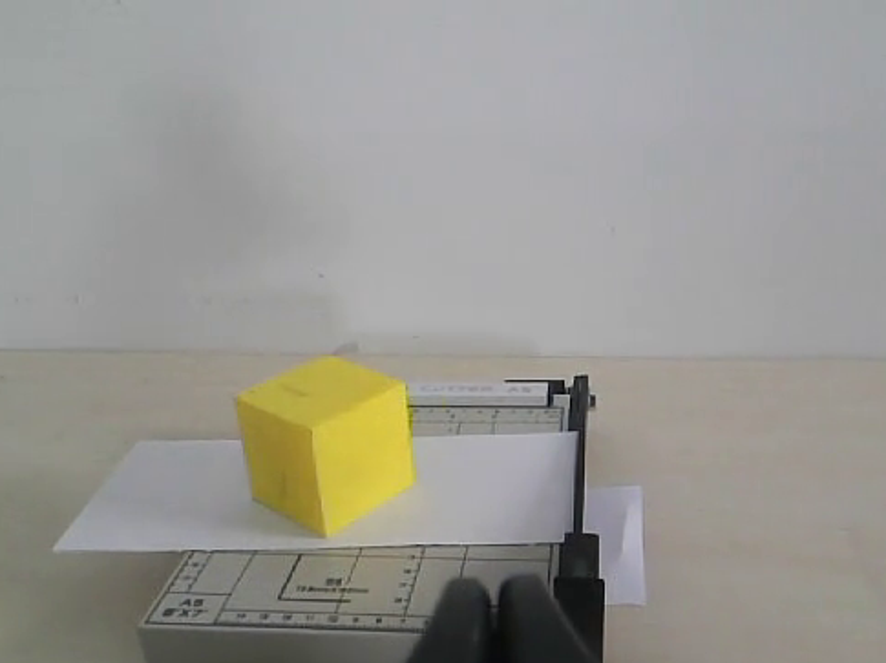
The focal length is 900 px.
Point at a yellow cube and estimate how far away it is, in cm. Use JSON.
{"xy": [324, 424], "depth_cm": 41.2}
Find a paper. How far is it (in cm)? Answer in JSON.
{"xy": [486, 488], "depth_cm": 46.8}
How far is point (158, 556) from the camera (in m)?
0.491
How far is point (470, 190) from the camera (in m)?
0.649
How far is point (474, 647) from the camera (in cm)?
9.6
